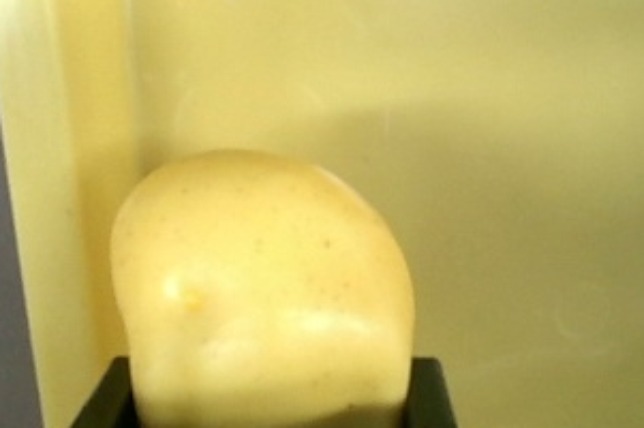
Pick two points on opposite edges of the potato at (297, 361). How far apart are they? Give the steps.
Real span ≈ 4.8 cm
Endpoints: (134, 389), (412, 342)
Span in the image = √((412 − 134)² + (389 − 342)²) = 282 px
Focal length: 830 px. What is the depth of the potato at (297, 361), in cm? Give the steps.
Distance from the camera = focal length × real span ÷ span in the image = 830 × 4.8 ÷ 282 = 14.1 cm
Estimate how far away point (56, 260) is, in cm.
19.0
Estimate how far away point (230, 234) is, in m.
0.139
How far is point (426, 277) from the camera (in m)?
0.218
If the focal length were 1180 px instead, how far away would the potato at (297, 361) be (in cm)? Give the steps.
Distance from the camera = focal length × real span ÷ span in the image = 1180 × 4.8 ÷ 282 = 20.1 cm
